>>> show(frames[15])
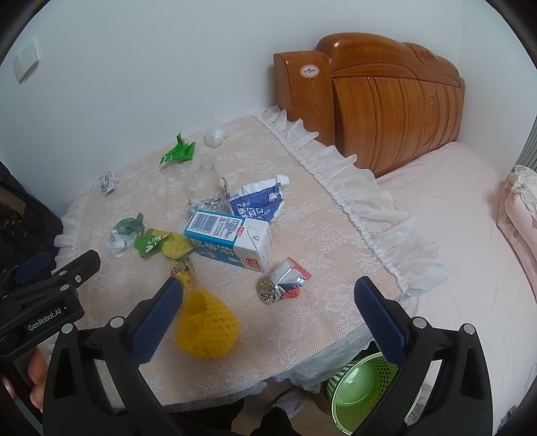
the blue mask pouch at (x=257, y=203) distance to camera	11.6 inches
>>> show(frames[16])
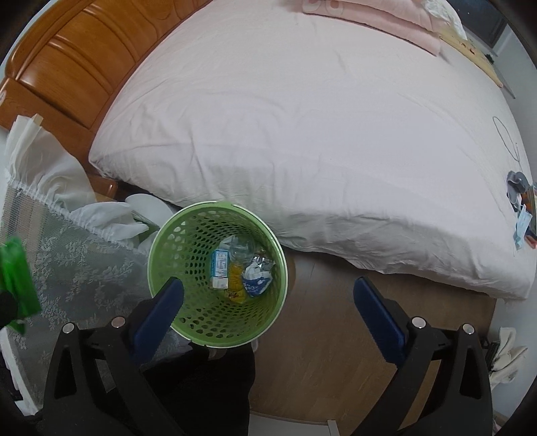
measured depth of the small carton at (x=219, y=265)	21.3 inches
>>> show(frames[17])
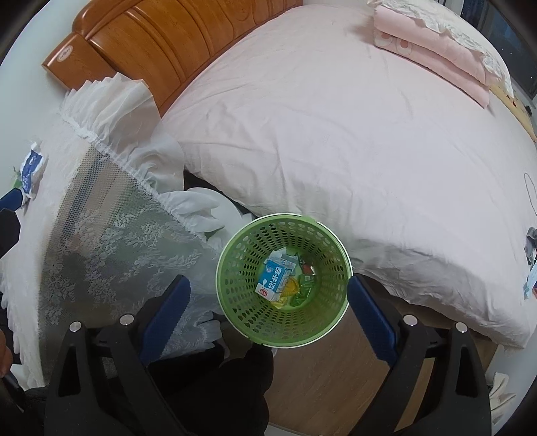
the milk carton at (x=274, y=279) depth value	23.1 inches
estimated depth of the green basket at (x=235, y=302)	16.8 inches
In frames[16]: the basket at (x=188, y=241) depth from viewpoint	18.2 inches
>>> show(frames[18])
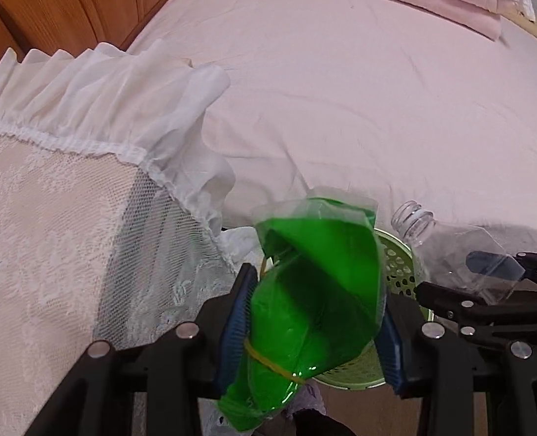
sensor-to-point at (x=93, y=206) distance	6.8 inches
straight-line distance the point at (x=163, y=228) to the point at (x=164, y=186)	1.2 inches
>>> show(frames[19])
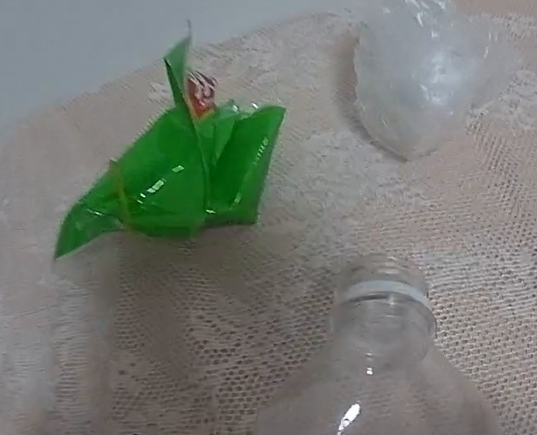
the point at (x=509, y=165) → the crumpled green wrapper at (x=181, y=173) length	5.0 inches
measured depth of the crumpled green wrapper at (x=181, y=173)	7.2 inches
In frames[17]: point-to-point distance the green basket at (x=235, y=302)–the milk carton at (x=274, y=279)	7.2 inches
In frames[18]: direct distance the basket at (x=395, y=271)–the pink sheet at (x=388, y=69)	19.8 inches
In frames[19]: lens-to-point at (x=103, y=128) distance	10.2 inches
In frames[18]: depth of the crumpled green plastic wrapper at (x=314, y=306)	3.7 inches
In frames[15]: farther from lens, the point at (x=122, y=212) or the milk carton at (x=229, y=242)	The point at (x=122, y=212)
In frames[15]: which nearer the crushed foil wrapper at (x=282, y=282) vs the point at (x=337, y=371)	The crushed foil wrapper at (x=282, y=282)
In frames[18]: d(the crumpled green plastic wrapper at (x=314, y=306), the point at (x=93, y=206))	6.0 inches
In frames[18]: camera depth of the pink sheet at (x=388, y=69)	26.0 inches
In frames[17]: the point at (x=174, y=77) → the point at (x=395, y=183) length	30.7 inches
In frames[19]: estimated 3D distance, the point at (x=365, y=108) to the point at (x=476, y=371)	4.5 inches
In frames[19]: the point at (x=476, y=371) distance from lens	5.7 inches
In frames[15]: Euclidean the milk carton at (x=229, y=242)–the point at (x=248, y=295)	3.1 inches
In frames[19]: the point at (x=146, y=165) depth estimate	7.2 inches
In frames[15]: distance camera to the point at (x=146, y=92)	14.9 inches
